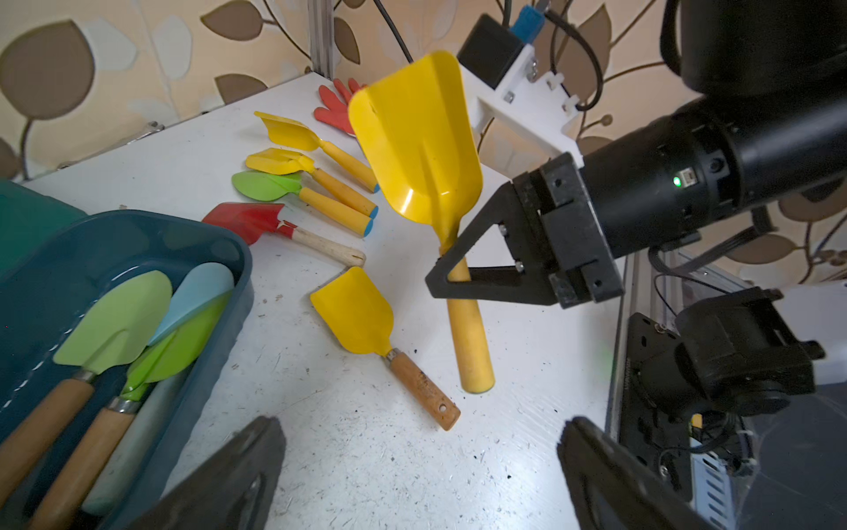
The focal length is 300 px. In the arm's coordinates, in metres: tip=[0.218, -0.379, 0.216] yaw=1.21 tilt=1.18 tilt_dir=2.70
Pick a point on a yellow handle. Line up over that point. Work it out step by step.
Yellow handle: at (470, 346)
Going straight down, the gripper lands at: (374, 494)
Error right in the image ≈ 0.046 m
Error up in the image ≈ 0.064 m
Image right, in the arm's axes = (cos(yaw), sin(yaw)) = (cos(1.21), sin(1.21)) = (0.353, 0.936)
Image up, in the arm's axes = (-sin(yaw), cos(yaw)) = (-0.936, 0.353)
Move = error right * image right + error up * image up = 0.046 * (0.353, 0.936) + 0.064 * (-0.936, 0.353) = (-0.044, 0.066) m
Goal = tip + move = (0.218, -0.379) + (-0.044, 0.066) = (0.174, -0.313) m
Distance to move = sqrt((-0.044)^2 + 0.066^2) = 0.079 m
Lined up before the move (within 0.02 m)? 0.079 >= 0.02, so no
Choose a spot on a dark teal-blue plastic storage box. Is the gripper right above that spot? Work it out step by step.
Dark teal-blue plastic storage box: at (234, 298)
Going straight down, the gripper lands at: (374, 494)
Error right in the image ≈ -0.138 m
Error up in the image ≈ 0.121 m
Image right, in the arm's axes = (cos(yaw), sin(yaw)) = (cos(1.21), sin(1.21)) = (0.353, 0.936)
Image up, in the arm's axes = (-sin(yaw), cos(yaw)) = (-0.936, 0.353)
Move = error right * image right + error up * image up = -0.138 * (0.353, 0.936) + 0.121 * (-0.936, 0.353) = (-0.162, -0.086) m
Goal = tip + move = (0.218, -0.379) + (-0.162, -0.086) = (0.056, -0.465) m
Distance to move = sqrt((-0.162)^2 + (-0.086)^2) = 0.183 m
Lined up (within 0.02 m)? 0.183 >= 0.02, so no
